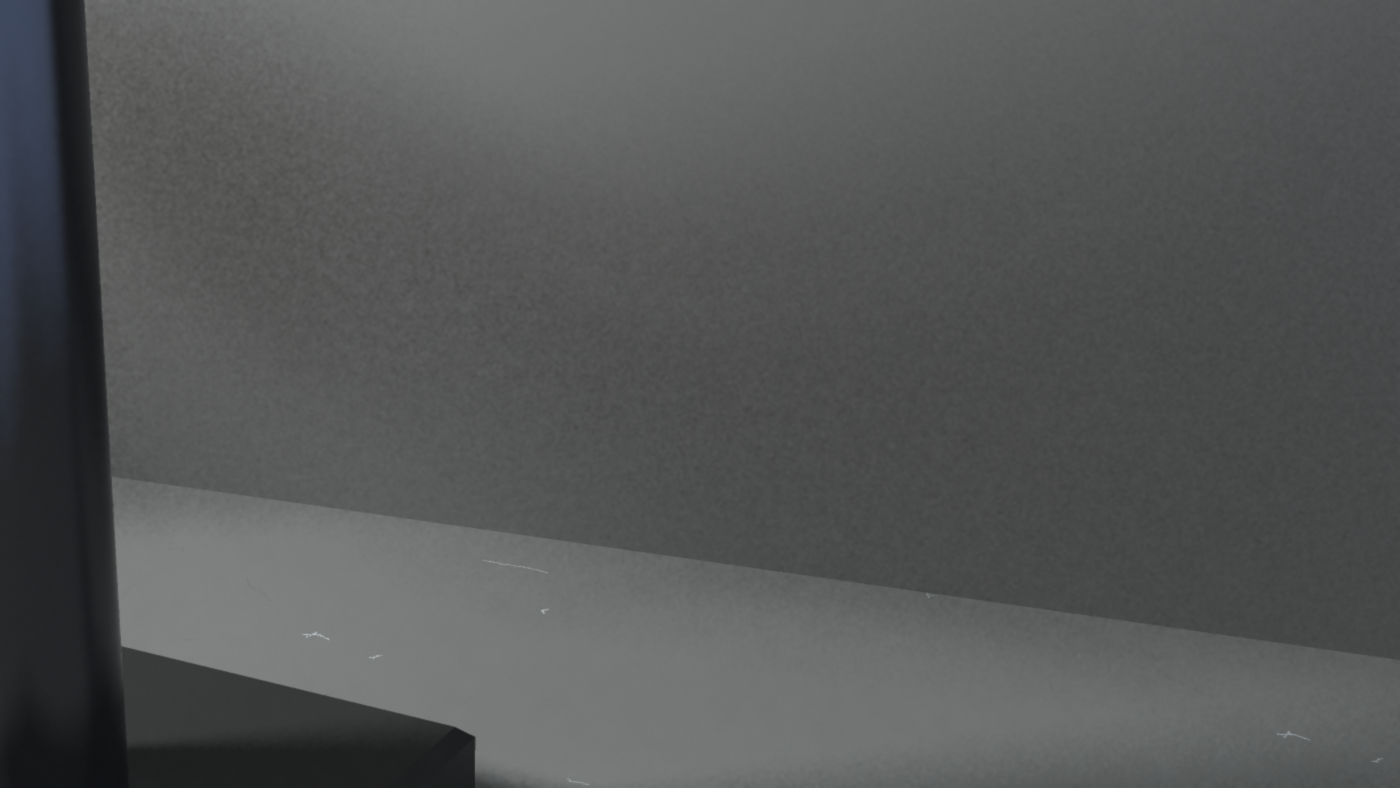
From the viewpoint of this photo, the surface at 106,596 is 219 mm away.
From the viewpoint of this photo, the surface at 688,778 is 270 mm away.
From the viewpoint of this photo, the surface at 44,686 is 214 mm away.
From the viewpoint of this photo, the surface at 11,389 is 202 mm away.
From the viewpoint of this photo, the surface at 254,313 is 353 mm away.
From the viewpoint of this photo, the surface at 122,522 is 350 mm away.
From the lens, the surface at 1261,499 is about 316 mm away.
